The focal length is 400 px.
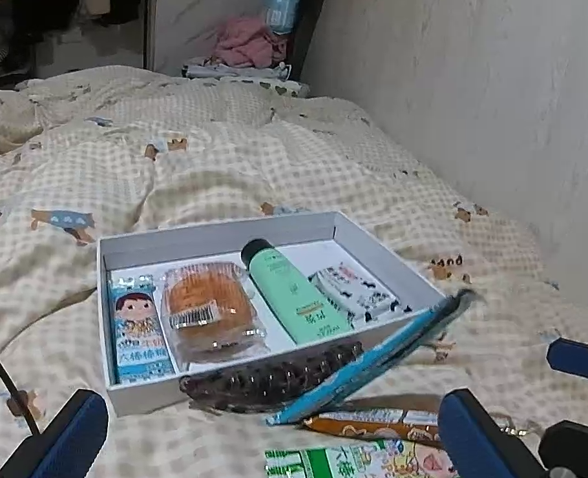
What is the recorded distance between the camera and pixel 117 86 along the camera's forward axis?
1.022 m

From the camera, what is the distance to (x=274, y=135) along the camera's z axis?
57.7 centimetres

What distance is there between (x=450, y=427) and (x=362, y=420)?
0.111 meters

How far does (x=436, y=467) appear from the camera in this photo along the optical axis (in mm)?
169

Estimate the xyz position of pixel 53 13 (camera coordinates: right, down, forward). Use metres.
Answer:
(-1.380, -1.390, 1.756)

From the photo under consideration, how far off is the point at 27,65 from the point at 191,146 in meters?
2.168

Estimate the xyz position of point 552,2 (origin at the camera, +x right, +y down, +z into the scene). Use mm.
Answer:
(525, -493, 569)

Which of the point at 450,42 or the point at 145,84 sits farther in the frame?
the point at 145,84

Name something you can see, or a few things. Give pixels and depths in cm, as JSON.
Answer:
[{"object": "mint-green tube", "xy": [291, 292], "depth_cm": 33.2}, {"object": "green striped candy packet", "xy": [346, 476], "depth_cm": 16.2}, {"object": "white box", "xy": [216, 233], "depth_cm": 39.9}, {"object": "black-and-white wipes pack", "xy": [352, 292], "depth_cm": 33.9}, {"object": "orange-brown packet", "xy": [372, 417], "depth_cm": 19.7}, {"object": "blue snack packet", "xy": [372, 356], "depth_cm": 19.0}]

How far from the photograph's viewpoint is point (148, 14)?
6.271 ft

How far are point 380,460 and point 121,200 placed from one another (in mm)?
376

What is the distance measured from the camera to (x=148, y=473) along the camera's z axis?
0.155 m

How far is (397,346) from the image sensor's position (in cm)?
18.6

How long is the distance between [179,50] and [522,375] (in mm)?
2163

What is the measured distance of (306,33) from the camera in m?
1.591

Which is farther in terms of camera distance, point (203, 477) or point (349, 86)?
point (349, 86)

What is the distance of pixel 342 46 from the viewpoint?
4.615 feet

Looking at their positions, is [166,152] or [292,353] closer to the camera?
[292,353]
